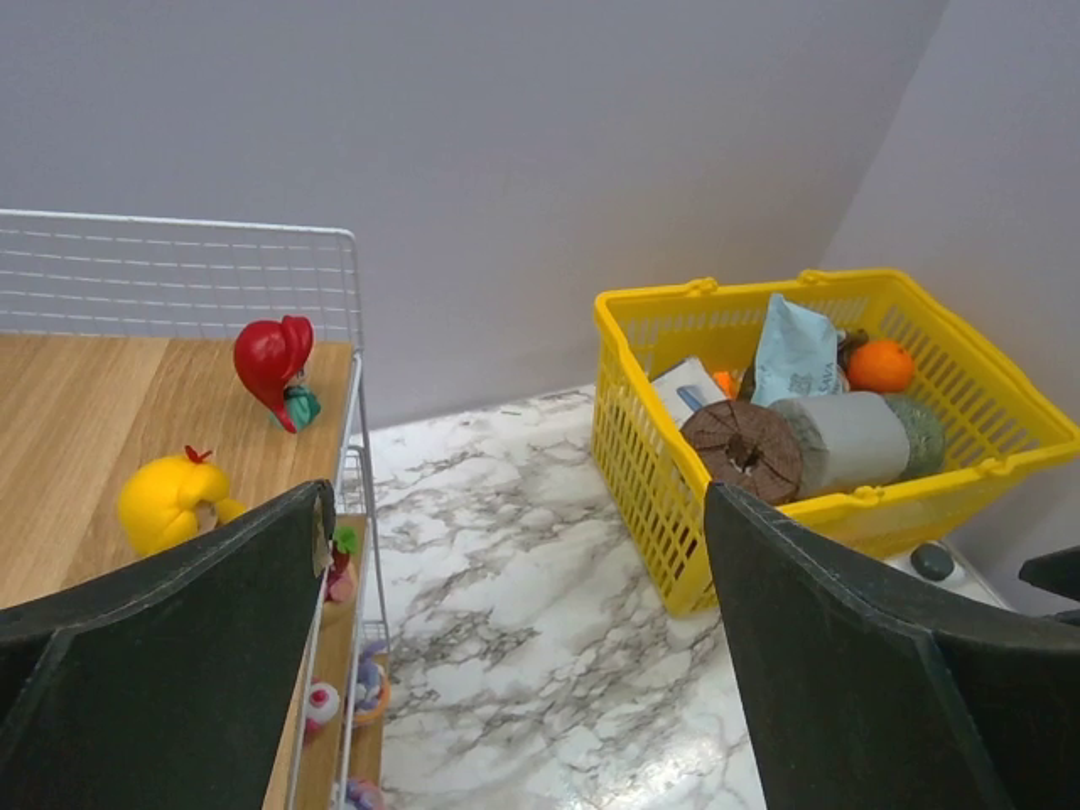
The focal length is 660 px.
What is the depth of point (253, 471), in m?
0.30
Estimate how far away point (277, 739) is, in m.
0.12
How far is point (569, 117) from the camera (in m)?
0.67
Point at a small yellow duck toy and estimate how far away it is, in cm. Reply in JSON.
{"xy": [178, 498], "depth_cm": 22.0}
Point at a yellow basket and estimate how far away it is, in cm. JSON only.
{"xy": [1006, 431], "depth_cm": 75.1}
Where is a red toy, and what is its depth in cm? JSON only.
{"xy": [272, 350], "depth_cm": 28.9}
